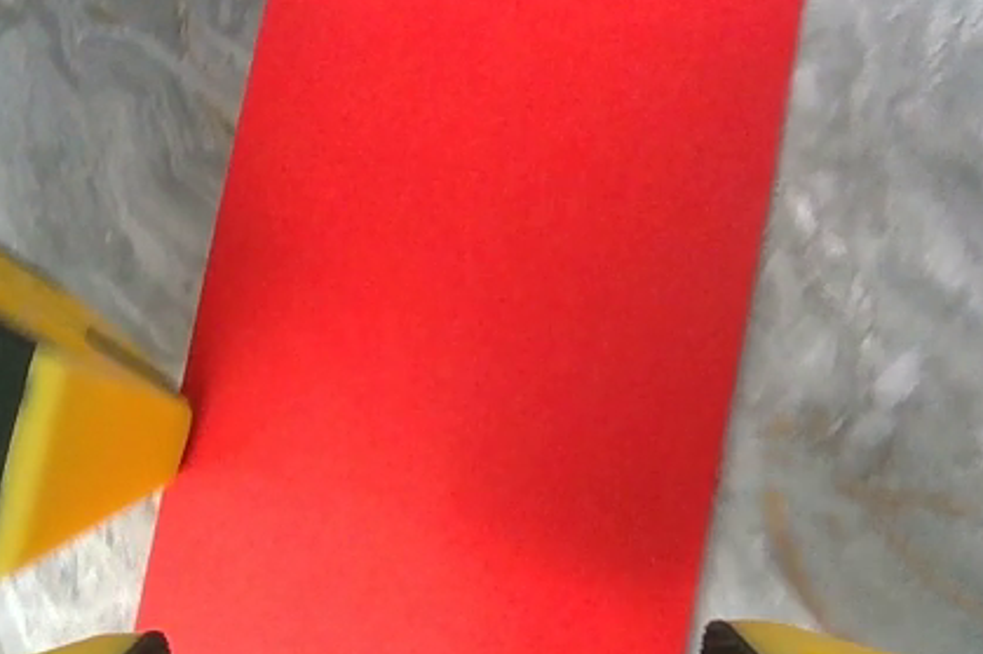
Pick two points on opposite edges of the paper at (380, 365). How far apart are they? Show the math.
Actual size ≈ 9.6 cm
Endpoints: (194, 332), (723, 427)
Size in the image = √((723 − 194)² + (427 − 332)²) = 537 px
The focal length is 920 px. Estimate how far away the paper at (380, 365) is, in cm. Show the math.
Depth = focal length × actual size / size in the image = 920 × 9.6 / 537 = 16.4 cm
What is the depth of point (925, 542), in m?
0.141
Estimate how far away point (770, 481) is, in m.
0.151
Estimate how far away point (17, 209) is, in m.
0.229
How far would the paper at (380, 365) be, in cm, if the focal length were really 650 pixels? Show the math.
Depth = focal length × actual size / size in the image = 650 × 9.6 / 537 = 11.6 cm
